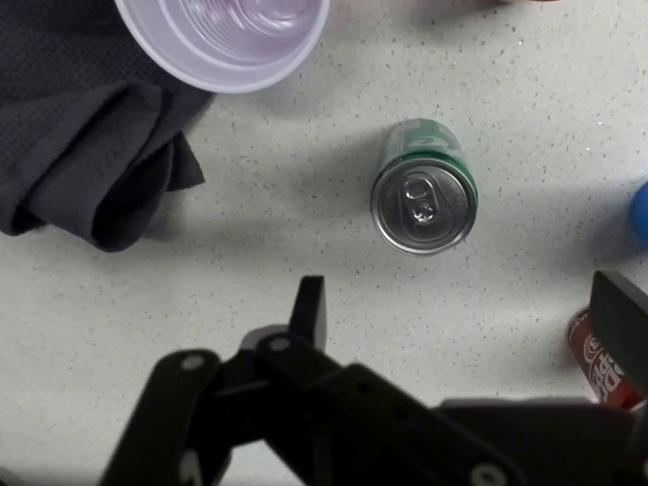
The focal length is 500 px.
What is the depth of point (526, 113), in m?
0.337
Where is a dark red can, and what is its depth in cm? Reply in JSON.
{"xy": [617, 393], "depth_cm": 32.0}
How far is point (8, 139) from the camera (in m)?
0.316
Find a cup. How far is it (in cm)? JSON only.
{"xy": [230, 44], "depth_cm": 25.0}
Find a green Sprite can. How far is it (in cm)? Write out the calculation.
Location: (425, 190)
Edges: (378, 174), (477, 203)
Size in the image = √((477 − 378)² + (203 − 174)²) = 103 px
Physical size ≈ 5.2 cm
Distance from the camera = focal length × physical size ÷ size in the image = 500 × 5.2 ÷ 103 = 25.2 cm
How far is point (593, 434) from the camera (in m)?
0.087
